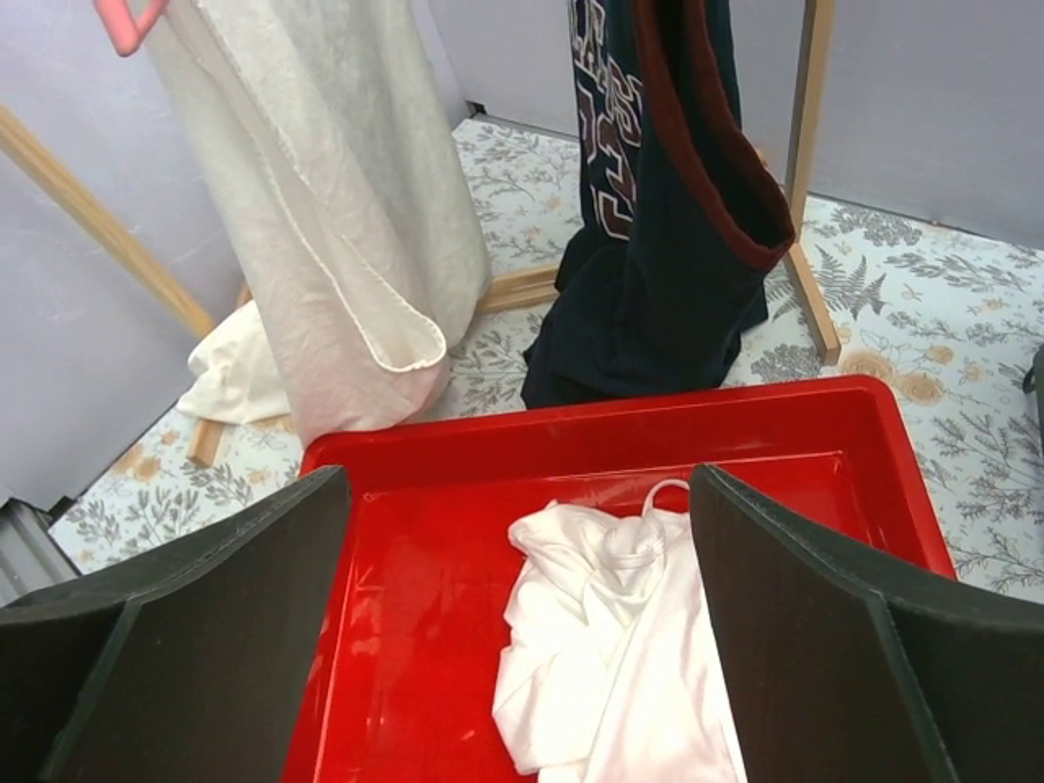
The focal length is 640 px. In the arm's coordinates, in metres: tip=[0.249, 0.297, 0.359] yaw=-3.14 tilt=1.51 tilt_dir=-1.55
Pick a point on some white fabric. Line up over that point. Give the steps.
White fabric: pixel (610, 694)
Going straight down, the gripper lands at: (648, 714)
Error right in the picture ≈ -0.021 m
Error up in the picture ≈ 0.011 m
Picture right, in the arm's axes = (cos(yaw), sin(yaw)) = (cos(-3.14), sin(-3.14)) = (-1.000, -0.002)
Picture up, in the arm's axes = (-sin(yaw), cos(yaw)) = (0.002, -1.000)
Move = error right × picture right + error up × picture up = -0.021 × (-1.000, -0.002) + 0.011 × (0.002, -1.000) = (0.021, -0.011) m
Goal = tip + move = (0.249, 0.297) + (0.021, -0.011) = (0.270, 0.286) m
Length of the move = √(0.021² + (-0.011)²) = 0.024 m
Lined up before the move (within 0.02 m)? 0.024 ≥ 0.02, so no
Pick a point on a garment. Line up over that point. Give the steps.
Garment: pixel (687, 229)
Going straight down, the gripper lands at: (648, 714)
Error right in the picture ≈ 0.061 m
Error up in the picture ≈ 0.202 m
Picture right, in the arm's axes = (cos(yaw), sin(yaw)) = (cos(-3.14), sin(-3.14)) = (-1.000, -0.002)
Picture up, in the arm's axes = (-sin(yaw), cos(yaw)) = (0.002, -1.000)
Move = error right × picture right + error up × picture up = 0.061 × (-1.000, -0.002) + 0.202 × (0.002, -1.000) = (-0.061, -0.202) m
Goal = tip + move = (0.249, 0.297) + (-0.061, -0.202) = (0.188, 0.095) m
Length of the move = √((-0.061)² + (-0.202)²) = 0.211 m
Lined up before the move (within 0.02 m)? 0.211 ≥ 0.02, so no
